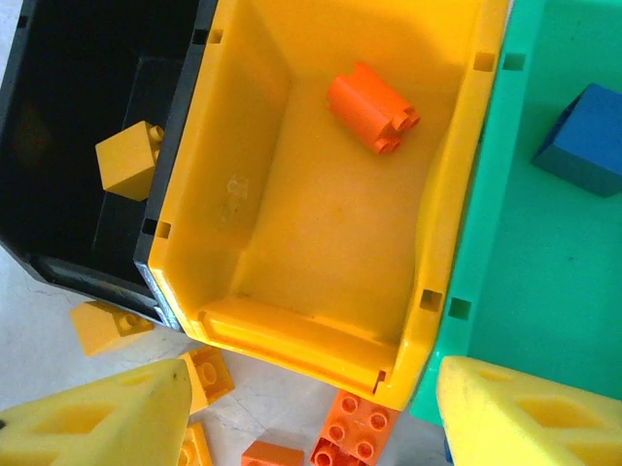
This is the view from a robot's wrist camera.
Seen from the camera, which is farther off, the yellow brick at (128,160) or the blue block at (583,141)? The yellow brick
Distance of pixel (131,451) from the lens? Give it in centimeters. 6.5cm
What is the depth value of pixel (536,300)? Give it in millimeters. 191mm
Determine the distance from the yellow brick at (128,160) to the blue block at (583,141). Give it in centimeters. 23.6cm
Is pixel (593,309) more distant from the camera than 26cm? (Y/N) N
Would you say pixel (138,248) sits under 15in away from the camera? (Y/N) Y
